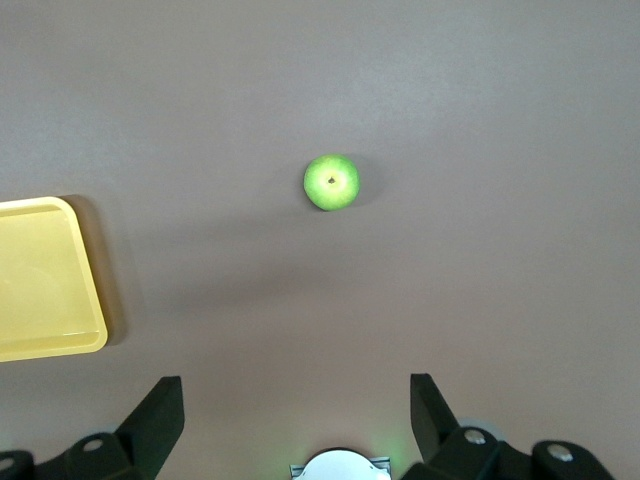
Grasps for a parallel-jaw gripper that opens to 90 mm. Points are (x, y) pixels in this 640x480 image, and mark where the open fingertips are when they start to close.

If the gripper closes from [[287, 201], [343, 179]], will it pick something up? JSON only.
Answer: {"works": false, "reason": "finger_hits_object"}

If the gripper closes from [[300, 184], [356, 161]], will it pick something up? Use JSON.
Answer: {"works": true}

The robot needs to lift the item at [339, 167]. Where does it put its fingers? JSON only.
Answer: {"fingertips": [[300, 179], [362, 183]]}

